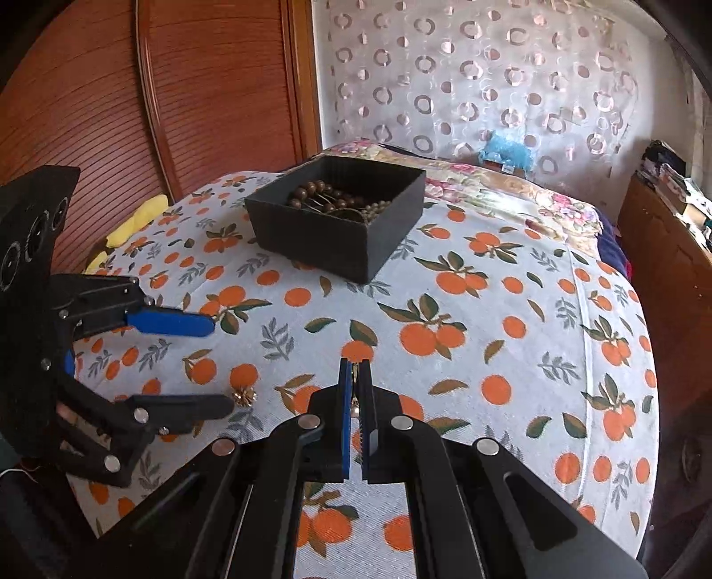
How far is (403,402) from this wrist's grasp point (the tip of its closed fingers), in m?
0.04

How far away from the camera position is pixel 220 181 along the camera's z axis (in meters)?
0.43

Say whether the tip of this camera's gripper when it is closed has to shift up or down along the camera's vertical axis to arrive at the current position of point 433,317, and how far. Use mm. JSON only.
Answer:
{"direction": "up", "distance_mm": 24}

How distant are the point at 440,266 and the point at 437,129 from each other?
193.0 cm

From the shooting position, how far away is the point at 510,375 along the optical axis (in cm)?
15.6

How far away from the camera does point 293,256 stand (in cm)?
24.2

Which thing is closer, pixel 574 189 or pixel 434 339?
pixel 434 339

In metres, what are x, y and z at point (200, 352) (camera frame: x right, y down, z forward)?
(-0.115, 0.039, 0.180)

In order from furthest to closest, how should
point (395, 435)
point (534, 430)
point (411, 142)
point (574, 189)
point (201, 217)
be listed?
point (411, 142), point (574, 189), point (201, 217), point (534, 430), point (395, 435)

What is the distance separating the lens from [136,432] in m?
0.08

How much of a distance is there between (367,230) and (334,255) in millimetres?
42

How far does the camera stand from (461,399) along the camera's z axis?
14.9 centimetres

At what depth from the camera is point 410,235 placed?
0.869 feet

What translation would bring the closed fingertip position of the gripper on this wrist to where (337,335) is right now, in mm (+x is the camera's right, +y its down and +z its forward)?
(-12, -13, 58)

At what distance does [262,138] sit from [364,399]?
4.118 ft

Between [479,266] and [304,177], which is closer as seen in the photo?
[479,266]

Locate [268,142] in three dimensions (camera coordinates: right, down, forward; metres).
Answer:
(-0.391, -0.715, 1.048)

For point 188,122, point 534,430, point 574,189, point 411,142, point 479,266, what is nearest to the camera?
point 534,430

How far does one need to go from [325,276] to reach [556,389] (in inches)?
7.93

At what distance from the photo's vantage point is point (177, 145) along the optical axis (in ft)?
2.22

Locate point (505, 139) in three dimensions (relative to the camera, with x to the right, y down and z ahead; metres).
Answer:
(1.051, -1.121, 1.449)

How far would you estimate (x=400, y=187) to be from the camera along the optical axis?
0.27 metres

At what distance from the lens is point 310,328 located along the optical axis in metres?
0.19

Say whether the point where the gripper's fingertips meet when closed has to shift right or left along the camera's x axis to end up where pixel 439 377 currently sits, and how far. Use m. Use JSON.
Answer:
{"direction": "right", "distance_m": 0.052}

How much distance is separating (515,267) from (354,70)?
2.17 m

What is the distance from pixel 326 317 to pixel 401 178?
16.6cm

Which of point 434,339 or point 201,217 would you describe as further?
point 201,217
